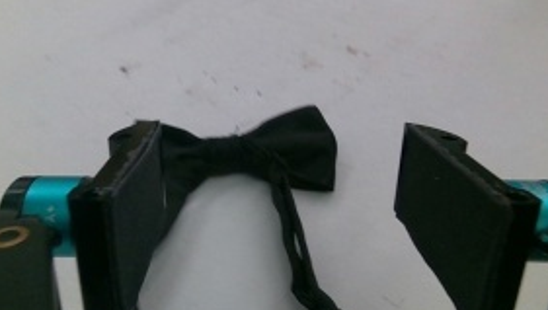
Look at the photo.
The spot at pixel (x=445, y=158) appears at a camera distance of 3 inches.
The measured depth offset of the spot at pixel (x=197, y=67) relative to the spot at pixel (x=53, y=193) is 7 inches.
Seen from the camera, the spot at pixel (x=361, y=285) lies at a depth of 7 inches.
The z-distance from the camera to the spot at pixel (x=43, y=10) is 12 inches.
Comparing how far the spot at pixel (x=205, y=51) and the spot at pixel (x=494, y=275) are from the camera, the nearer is the spot at pixel (x=494, y=275).
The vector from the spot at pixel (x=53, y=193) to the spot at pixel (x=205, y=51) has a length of 8 inches.
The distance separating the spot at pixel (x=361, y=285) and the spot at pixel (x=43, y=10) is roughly 12 inches.
